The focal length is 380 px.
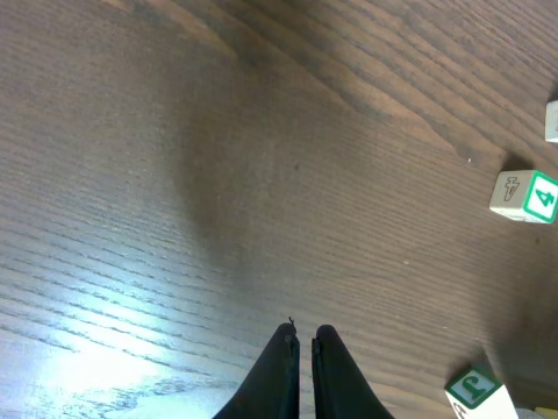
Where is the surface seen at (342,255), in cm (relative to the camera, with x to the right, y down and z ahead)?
(4.1, 3.0, 24.3)

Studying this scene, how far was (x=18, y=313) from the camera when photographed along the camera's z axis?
20.3 centimetres

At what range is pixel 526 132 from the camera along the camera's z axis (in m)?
0.274

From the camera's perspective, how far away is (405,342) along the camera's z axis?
25.6cm

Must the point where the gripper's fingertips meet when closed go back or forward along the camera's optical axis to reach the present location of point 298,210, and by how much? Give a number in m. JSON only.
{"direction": "forward", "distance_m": 0.140}

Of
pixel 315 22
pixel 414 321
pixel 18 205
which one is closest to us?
pixel 18 205

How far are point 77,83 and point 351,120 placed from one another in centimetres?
15.7

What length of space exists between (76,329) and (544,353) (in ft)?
1.101

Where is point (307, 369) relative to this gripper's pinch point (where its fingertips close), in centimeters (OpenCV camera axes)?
(1.2, 6.8, 14.5)

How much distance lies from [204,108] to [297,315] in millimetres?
137

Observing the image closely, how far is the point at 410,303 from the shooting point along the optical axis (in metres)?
0.256

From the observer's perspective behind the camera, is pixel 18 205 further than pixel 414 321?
No

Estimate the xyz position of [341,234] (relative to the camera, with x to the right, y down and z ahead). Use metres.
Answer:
(0.041, 0.016, 0.242)

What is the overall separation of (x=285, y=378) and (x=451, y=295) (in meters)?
0.234

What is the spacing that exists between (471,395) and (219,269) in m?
0.192

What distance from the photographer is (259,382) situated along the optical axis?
0.065 meters

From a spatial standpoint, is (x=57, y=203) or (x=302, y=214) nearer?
(x=57, y=203)

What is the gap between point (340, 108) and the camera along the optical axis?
0.782 ft

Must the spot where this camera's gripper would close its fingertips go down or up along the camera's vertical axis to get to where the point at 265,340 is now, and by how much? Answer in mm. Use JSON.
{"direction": "down", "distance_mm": 47}

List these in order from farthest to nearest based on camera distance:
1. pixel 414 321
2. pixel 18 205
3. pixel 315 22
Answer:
pixel 414 321 → pixel 315 22 → pixel 18 205

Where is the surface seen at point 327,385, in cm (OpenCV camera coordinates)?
(0.8, 3.0, 6.3)

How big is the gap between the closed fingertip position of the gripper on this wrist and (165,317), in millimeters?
145

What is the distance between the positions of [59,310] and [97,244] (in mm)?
39

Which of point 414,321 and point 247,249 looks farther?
point 414,321

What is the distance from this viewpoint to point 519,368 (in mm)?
281

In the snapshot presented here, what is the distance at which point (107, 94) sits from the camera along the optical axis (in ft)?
0.684

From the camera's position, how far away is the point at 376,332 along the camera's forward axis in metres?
0.250
